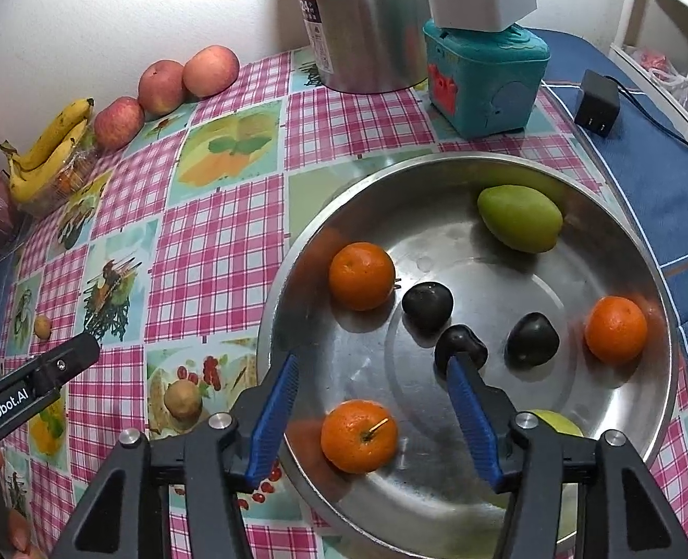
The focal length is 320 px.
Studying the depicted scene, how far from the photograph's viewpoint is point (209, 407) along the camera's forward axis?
18.0cm

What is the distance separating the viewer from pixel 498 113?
0.195 meters

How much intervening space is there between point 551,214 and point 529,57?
0.375 ft

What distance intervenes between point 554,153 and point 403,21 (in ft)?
0.568

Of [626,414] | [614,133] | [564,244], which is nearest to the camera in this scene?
[626,414]

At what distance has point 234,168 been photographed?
0.259 meters

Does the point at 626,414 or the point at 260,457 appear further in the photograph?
the point at 626,414

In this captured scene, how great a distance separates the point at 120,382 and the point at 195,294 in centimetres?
10.1

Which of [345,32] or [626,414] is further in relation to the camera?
[345,32]

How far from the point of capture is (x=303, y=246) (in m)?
0.173

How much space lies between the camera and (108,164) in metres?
0.343

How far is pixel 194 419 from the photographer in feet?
0.585

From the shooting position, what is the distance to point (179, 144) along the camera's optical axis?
0.981 feet

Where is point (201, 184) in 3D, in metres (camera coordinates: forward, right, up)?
(0.261, -0.130, 0.085)

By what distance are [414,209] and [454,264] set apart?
4.3 cm

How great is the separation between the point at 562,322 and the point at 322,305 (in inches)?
5.68

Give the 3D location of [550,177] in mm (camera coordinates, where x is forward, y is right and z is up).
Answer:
(162, 127, 64)

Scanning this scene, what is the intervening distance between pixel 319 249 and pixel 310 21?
222 mm

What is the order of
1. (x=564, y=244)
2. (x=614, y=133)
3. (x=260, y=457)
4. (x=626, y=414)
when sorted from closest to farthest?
1. (x=260, y=457)
2. (x=626, y=414)
3. (x=564, y=244)
4. (x=614, y=133)

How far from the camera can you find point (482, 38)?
0.151 metres

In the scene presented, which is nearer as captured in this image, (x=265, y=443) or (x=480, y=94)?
(x=265, y=443)

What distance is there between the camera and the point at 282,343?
0.159 meters

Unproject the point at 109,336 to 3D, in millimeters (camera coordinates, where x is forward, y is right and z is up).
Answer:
(219, -204, -49)
